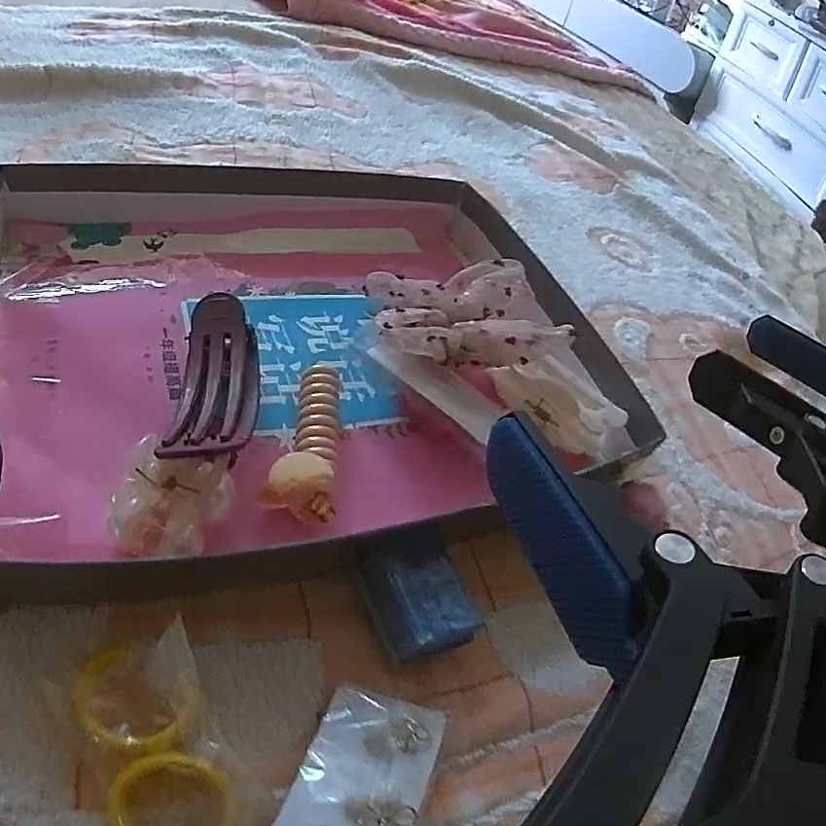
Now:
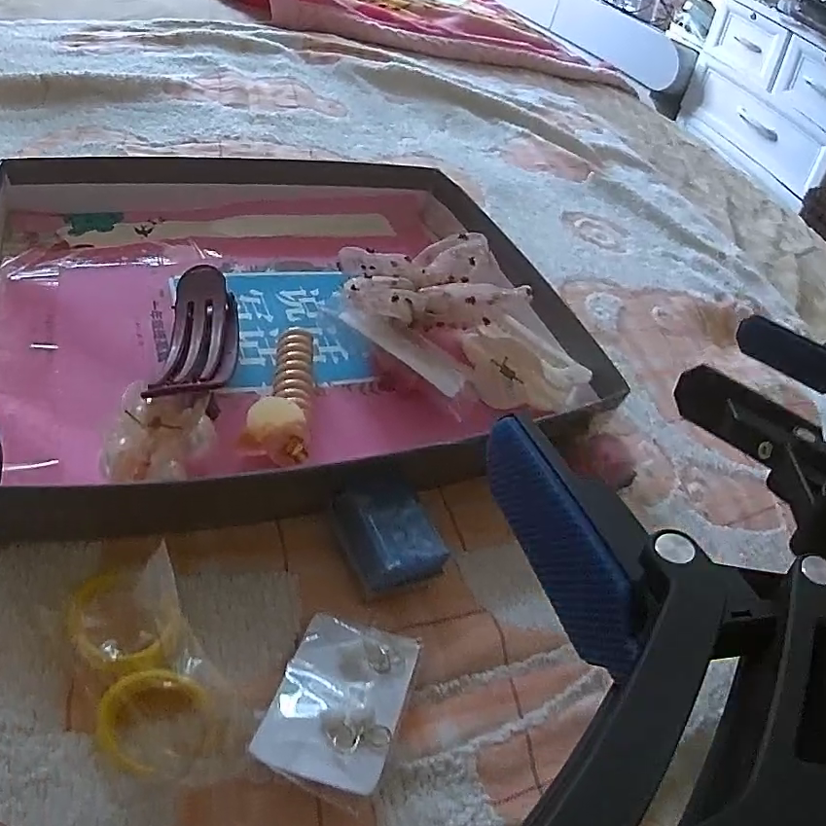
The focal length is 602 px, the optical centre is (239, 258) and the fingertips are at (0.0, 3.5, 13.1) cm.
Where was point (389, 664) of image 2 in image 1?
[415, 740]
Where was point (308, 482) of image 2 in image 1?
[335, 546]
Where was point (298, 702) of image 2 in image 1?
[320, 782]
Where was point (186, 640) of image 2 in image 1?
[203, 722]
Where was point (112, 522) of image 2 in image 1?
[120, 583]
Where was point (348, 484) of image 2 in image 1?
[377, 547]
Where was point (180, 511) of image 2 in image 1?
[195, 575]
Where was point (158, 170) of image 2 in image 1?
[168, 177]
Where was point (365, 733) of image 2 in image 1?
[390, 814]
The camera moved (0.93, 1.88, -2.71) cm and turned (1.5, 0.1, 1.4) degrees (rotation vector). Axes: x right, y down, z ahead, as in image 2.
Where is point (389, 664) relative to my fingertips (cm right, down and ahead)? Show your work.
Match in image 1: (415, 740)
Lens distortion: too large to triangulate
Depth by eye ≈ 15.8 cm
Right of the camera ≈ 4.9 cm
Down from the camera ≈ 13.2 cm
Offset = (right, down, depth) - fingertips = (4.9, 13.2, 15.8) - (0.0, 3.5, 13.1) = (4.9, 9.7, 2.7) cm
Between the fingers? no
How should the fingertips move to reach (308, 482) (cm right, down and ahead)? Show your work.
Match in image 1: (335, 546)
Lens distortion: too large to triangulate
Depth by eye ≈ 19.9 cm
Right of the camera ≈ 2.4 cm
Down from the camera ≈ 7.8 cm
Offset = (right, down, depth) - fingertips = (2.4, 7.8, 19.9) - (0.0, 3.5, 13.1) = (2.4, 4.3, 6.8) cm
Between the fingers? no
